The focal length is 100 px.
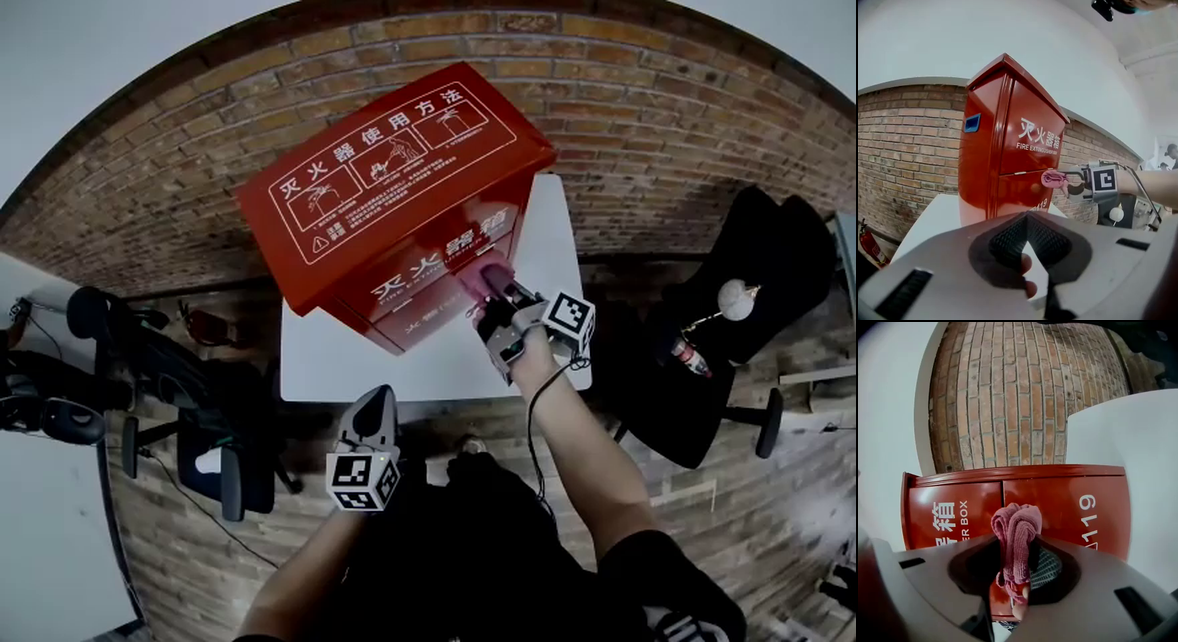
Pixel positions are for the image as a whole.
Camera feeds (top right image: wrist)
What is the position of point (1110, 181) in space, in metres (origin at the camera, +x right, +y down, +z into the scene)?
(0.183, 0.043, 0.156)

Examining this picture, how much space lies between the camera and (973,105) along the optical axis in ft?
0.728

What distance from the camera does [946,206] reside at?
1.586ft

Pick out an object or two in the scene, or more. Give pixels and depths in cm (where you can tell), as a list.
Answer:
- small red extinguisher (869, 245)
- cloth (1053, 179): 28.7 cm
- box (1006, 136): 18.3 cm

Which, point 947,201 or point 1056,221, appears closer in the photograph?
point 1056,221

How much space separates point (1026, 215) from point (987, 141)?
0.130 meters

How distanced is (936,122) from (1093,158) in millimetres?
1390

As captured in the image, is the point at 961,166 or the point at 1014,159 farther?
the point at 961,166

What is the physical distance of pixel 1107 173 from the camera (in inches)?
6.32

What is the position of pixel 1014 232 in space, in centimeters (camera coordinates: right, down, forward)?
(-0.4, 6.8, 8.3)

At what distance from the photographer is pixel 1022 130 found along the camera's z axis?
211mm

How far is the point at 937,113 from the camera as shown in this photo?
0.510 metres

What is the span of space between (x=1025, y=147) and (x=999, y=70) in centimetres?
16.9

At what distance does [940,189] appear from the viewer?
22.90 inches

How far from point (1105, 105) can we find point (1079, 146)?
469 millimetres

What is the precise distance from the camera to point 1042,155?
0.956 feet

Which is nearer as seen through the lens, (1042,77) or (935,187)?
(1042,77)

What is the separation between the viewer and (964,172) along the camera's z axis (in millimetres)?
242
